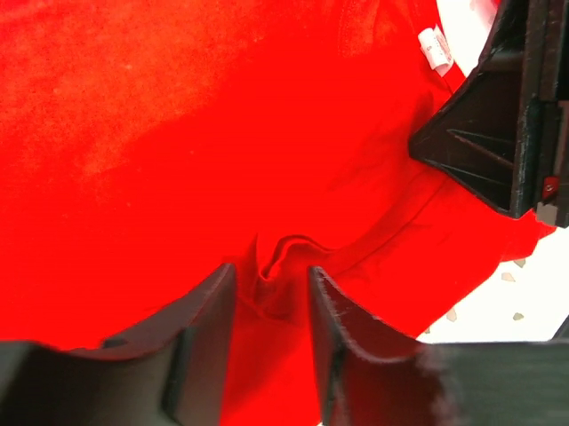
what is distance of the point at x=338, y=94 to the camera About 20.9 cm from the camera.
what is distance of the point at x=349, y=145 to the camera About 20.3 cm from the camera.
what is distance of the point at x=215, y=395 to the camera About 10.5 cm from the camera.
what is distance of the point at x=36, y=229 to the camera About 15.9 cm from the camera.
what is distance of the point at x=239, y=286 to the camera About 18.4 cm from the camera.
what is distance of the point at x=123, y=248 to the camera About 16.9 cm from the camera.
